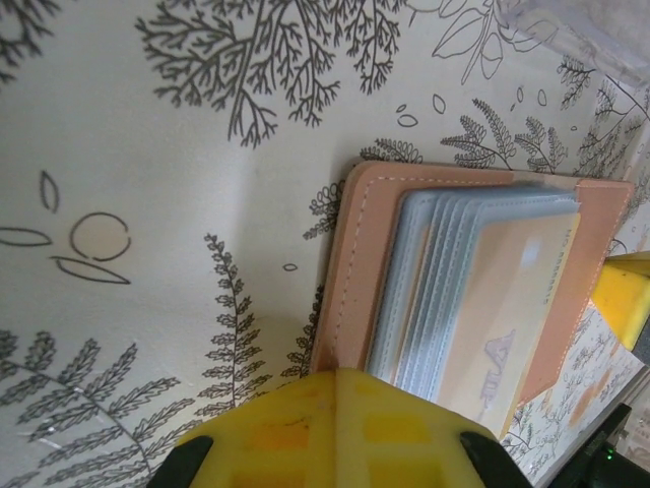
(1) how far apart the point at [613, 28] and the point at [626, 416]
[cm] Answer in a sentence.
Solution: distance from the point at [613, 28] to the point at [626, 416] is roughly 47.0 cm
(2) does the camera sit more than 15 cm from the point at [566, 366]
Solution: yes
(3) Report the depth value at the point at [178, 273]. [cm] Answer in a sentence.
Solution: From where the picture was taken, the point at [178, 273] is about 6.4 cm away.
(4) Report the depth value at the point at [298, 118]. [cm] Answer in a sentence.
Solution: From the lens, the point at [298, 118] is about 6.8 cm away.
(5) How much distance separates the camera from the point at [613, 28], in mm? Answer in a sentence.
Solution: The point at [613, 28] lies at roughly 124 mm from the camera.
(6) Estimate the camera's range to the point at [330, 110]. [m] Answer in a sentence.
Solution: The point at [330, 110] lies at roughly 0.071 m from the camera.
